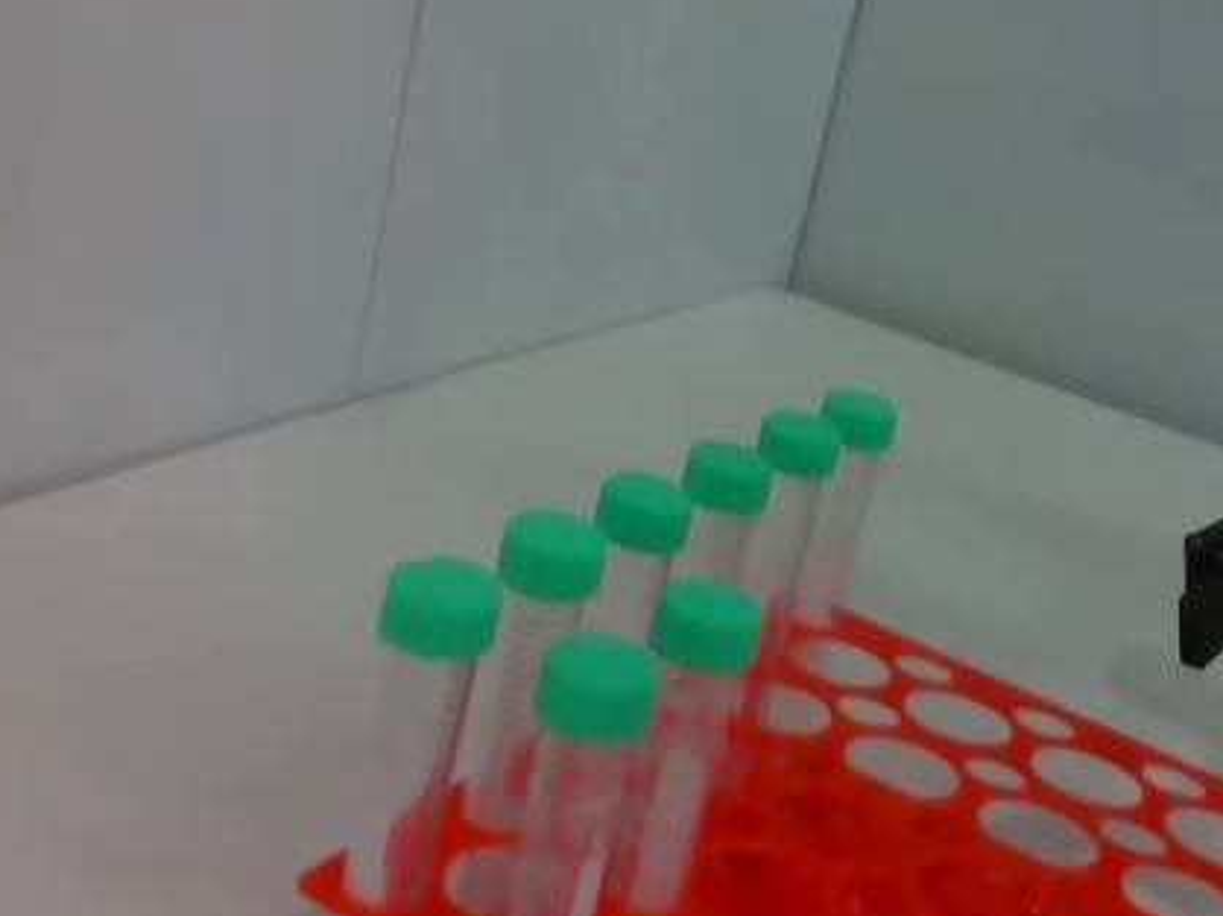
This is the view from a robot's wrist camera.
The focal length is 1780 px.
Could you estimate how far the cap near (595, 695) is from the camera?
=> 30.0 cm or so.
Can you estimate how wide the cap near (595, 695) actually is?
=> Somewhere near 1.9 cm.
